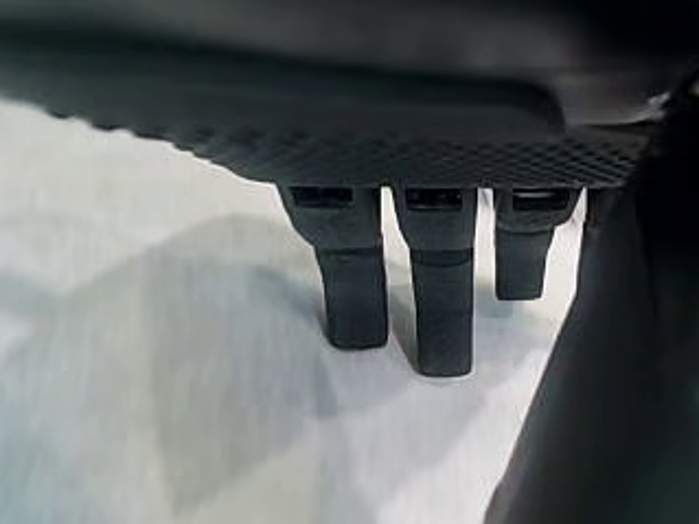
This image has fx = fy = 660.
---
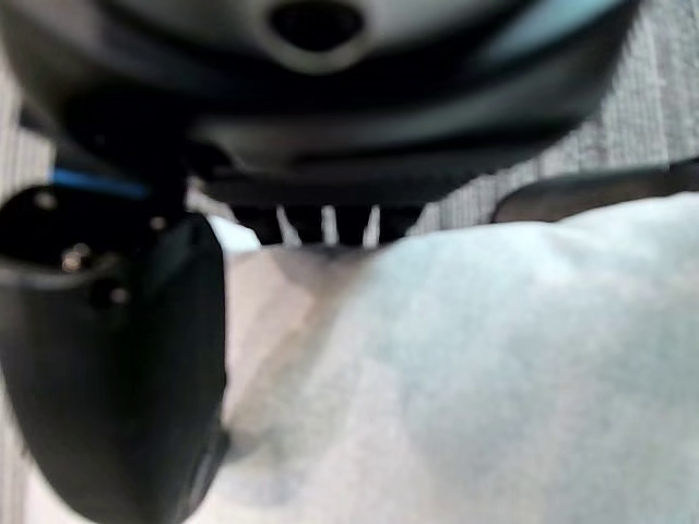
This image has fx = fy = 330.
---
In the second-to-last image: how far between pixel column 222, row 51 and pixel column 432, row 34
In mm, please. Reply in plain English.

Estimated: 21 mm.

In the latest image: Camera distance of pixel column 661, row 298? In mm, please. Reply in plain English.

Estimated at 122 mm.

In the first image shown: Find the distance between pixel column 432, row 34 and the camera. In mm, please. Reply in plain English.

Somewhere near 60 mm.

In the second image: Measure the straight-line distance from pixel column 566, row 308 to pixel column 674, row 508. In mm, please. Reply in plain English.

About 68 mm, straight-line.

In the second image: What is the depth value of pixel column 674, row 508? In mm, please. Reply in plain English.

The depth is 100 mm.

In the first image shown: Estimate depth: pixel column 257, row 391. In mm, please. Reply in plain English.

Approximately 180 mm.

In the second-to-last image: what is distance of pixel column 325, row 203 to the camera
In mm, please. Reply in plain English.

Roughly 127 mm from the viewpoint.

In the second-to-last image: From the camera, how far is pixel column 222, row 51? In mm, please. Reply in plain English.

Pixel column 222, row 51 sits about 68 mm away.

